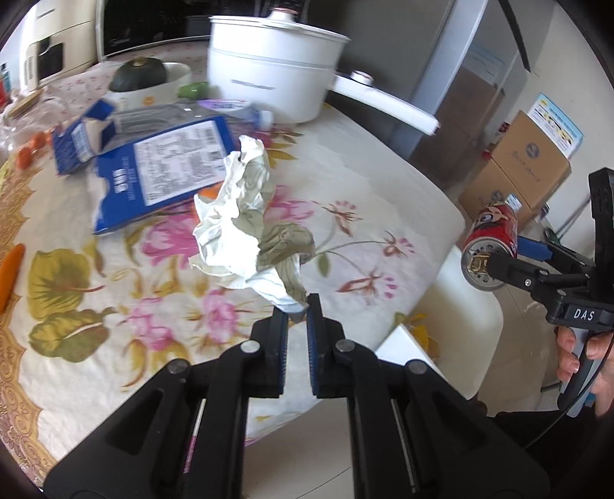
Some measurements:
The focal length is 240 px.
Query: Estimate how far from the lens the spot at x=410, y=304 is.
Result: Approx. 21.4 centimetres.
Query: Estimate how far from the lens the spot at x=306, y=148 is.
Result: Approx. 33.5 centimetres.
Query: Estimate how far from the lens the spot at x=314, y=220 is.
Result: Approx. 24.9 centimetres.
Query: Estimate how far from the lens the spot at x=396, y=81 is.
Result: Approx. 43.0 centimetres.
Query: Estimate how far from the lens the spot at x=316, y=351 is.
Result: Approx. 7.5 centimetres.
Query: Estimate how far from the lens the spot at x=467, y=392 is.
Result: Approx. 21.7 centimetres.
